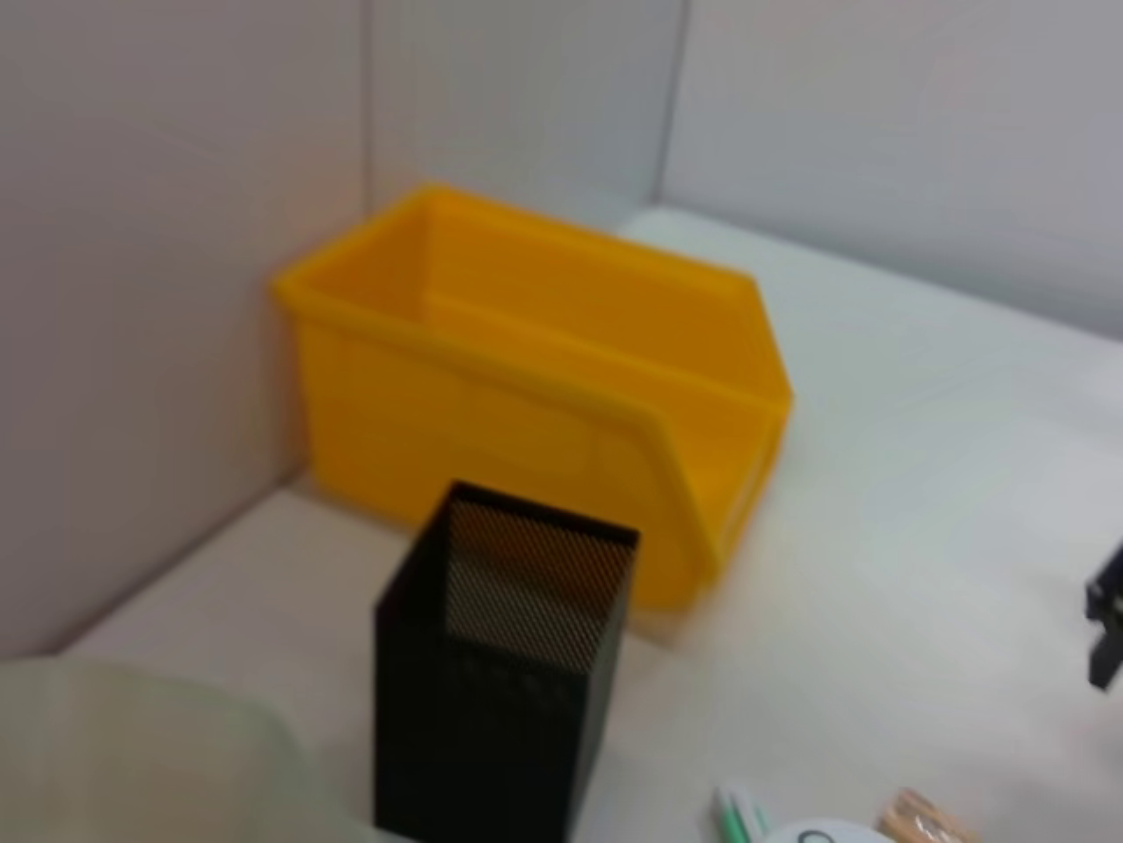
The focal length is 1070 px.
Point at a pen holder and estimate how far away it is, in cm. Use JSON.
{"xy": [500, 670], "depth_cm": 33.0}
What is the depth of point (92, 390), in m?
0.420
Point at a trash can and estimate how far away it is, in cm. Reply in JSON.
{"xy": [525, 387], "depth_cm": 44.5}
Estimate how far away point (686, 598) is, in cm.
47.1
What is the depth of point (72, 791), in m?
0.374
